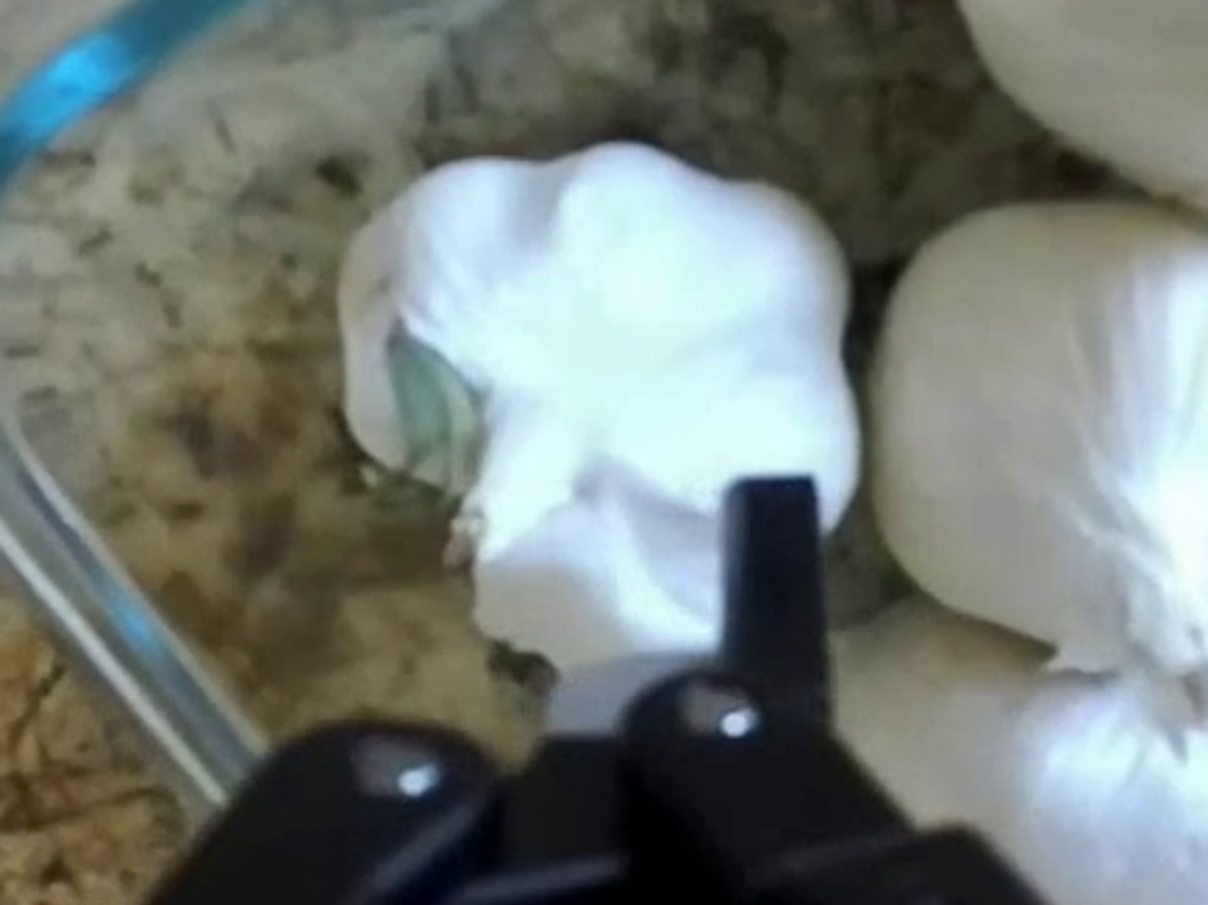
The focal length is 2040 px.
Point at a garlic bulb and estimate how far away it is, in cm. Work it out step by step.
Location: (1134, 365)
Edges: (1040, 638), (1190, 223)
Apparent span = √((1190 - 1040)² + (638 - 223)²) = 441 px
Physical span ≈ 4.1 cm
Distance from the camera = focal length · physical span / apparent span = 2040 · 4.1 / 441 = 19.0 cm
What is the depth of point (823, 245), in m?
0.191
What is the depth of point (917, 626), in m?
0.206
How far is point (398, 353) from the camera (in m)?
0.178
